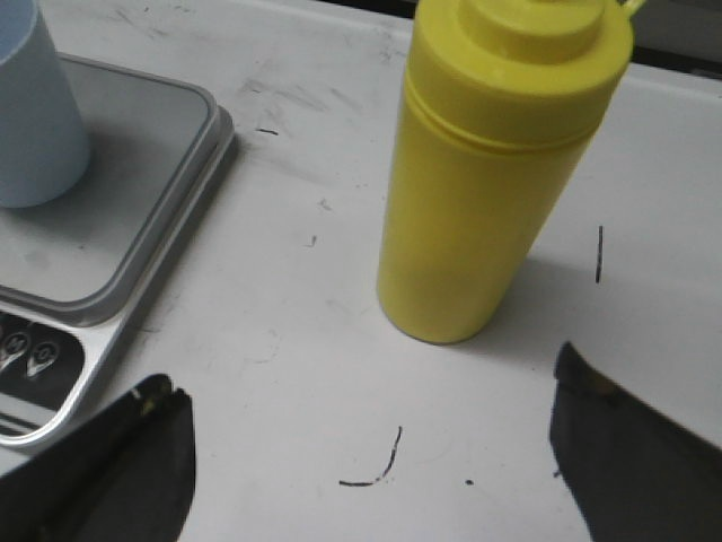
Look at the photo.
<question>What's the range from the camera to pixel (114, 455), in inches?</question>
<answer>I'd estimate 3.4 in.</answer>
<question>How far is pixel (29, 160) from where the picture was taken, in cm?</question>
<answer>That's 24.1 cm.</answer>
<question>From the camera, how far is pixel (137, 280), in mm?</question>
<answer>The camera is 263 mm from pixel (137, 280).</answer>
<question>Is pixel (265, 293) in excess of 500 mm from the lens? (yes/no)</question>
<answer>No</answer>
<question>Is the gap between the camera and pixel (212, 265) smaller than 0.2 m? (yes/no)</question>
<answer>No</answer>
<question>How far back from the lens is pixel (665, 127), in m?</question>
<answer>Depth: 0.363 m.</answer>
